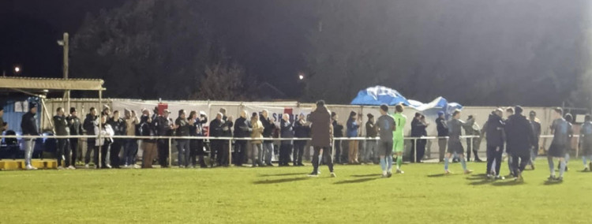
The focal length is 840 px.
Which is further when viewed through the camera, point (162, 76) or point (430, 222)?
point (162, 76)

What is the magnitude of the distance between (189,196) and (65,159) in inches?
381

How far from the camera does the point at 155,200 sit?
49.0 ft

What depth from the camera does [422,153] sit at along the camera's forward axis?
3139 cm

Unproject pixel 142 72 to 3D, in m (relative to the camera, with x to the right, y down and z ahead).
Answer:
(-11.46, -2.92, 62.41)

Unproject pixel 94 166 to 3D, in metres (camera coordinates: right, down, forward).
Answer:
(-6.03, 1.64, 24.97)

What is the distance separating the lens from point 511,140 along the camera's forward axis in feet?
67.6

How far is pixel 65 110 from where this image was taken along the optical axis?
27891 millimetres

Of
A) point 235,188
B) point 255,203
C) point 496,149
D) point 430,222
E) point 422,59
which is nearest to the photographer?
point 430,222

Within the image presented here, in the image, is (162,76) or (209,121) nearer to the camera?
(209,121)

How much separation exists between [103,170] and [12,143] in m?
6.43

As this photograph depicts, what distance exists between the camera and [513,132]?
2056 centimetres

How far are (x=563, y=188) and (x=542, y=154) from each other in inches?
738

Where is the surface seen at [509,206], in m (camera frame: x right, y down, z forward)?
(3.83, 1.69, 14.98)

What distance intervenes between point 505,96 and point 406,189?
35949mm

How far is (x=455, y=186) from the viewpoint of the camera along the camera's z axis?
62.4 ft

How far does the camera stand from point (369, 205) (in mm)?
14695

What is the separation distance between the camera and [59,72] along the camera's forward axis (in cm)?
7800

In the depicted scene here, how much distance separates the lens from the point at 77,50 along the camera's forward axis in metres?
62.8

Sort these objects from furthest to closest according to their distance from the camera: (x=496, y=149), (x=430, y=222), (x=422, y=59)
(x=422, y=59), (x=496, y=149), (x=430, y=222)

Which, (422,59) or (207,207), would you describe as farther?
(422,59)

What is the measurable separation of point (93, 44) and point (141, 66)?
3968 millimetres

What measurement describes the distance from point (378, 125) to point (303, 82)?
44966 millimetres
